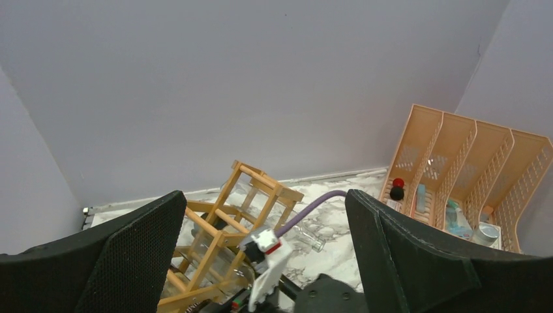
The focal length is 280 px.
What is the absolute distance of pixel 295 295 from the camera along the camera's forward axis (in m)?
0.534

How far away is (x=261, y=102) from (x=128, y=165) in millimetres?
396

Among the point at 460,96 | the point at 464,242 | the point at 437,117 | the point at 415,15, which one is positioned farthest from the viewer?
the point at 460,96

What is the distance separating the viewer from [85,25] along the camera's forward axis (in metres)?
0.549

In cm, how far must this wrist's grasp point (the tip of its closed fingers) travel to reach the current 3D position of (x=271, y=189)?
42.0

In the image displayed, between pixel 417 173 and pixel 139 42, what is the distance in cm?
82.8

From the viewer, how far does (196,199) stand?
0.840 m

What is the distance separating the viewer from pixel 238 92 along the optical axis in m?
0.714

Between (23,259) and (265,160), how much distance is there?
2.644ft

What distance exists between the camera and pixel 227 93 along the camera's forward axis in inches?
27.89

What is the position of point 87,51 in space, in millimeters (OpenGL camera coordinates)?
(-396, 223, -576)

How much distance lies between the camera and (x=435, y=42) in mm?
777

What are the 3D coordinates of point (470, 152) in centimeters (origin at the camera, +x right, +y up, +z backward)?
(54.2, 2.2, -79.2)

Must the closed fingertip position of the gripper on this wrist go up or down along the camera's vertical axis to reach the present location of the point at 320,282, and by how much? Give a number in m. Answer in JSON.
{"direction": "down", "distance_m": 0.085}

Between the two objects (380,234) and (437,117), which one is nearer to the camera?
(380,234)

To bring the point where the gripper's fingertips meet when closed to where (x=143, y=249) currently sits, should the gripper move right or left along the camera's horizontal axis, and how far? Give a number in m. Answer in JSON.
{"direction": "left", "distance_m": 0.042}

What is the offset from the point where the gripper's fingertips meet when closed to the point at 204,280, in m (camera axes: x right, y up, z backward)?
(-0.125, -0.195, -0.350)

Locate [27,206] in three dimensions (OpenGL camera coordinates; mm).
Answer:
(-511, -94, -568)

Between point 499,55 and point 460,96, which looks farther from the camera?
point 460,96

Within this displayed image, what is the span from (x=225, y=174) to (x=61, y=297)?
802 mm

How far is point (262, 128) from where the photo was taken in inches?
31.27

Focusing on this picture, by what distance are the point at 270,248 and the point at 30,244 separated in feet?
1.878

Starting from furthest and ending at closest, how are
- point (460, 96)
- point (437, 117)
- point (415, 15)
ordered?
point (460, 96), point (437, 117), point (415, 15)

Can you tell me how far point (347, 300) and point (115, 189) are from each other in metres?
0.766

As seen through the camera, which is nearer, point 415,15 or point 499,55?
point 415,15

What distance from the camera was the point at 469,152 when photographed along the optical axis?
2.604ft

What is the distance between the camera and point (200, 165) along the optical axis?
81.5 cm
